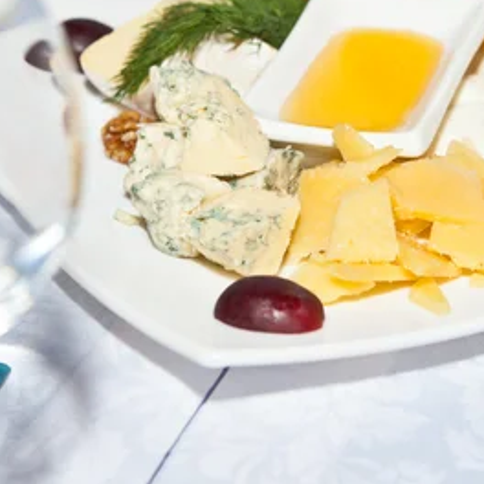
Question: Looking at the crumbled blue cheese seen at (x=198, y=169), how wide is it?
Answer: 6.0 cm

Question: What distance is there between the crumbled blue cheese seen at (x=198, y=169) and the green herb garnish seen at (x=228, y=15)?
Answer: 11.7 cm

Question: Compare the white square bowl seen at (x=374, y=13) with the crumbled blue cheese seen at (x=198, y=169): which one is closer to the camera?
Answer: the crumbled blue cheese

